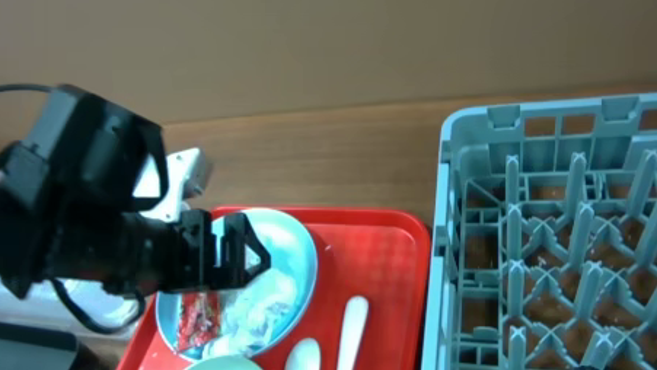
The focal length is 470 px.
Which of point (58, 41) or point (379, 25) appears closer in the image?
point (379, 25)

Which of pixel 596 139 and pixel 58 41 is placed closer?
pixel 596 139

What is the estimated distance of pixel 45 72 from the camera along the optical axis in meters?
0.735

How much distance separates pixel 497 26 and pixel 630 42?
143 millimetres

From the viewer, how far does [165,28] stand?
62.9cm

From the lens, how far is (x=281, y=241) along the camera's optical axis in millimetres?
526

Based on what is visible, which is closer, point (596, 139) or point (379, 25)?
point (596, 139)

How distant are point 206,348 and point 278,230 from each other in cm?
14.9

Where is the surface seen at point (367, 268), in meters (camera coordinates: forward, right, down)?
(0.483, 0.041, 0.087)

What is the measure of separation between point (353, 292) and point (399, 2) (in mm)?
322

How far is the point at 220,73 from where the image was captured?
66.9 centimetres

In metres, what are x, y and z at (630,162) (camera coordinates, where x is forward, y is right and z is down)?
(0.441, 0.287, -0.021)

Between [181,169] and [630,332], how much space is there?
0.388 metres

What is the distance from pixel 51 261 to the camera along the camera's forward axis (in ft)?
0.988

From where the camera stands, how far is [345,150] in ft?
2.005

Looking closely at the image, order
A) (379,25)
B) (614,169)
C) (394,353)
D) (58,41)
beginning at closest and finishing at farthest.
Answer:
(394,353)
(614,169)
(379,25)
(58,41)

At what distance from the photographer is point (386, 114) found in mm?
634

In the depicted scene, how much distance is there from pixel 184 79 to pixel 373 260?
396 mm

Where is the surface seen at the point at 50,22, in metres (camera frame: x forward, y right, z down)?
(0.659, -0.376, -0.219)

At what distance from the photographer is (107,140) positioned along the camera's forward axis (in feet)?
1.013

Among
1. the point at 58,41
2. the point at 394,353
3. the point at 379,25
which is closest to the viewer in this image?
the point at 394,353

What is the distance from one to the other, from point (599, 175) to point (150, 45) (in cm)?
57.1

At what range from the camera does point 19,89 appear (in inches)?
30.74
